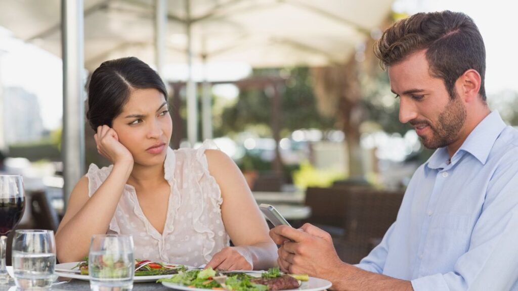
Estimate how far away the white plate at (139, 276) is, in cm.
208.3
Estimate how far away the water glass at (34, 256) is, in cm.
191.7
